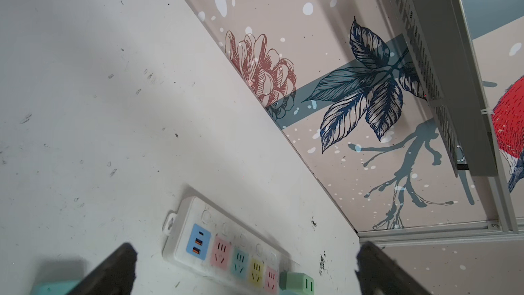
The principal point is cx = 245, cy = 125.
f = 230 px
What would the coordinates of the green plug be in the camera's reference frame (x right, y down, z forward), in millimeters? [84, 252, 385]
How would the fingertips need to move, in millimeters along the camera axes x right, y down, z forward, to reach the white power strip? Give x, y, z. [-47, 111, 227]
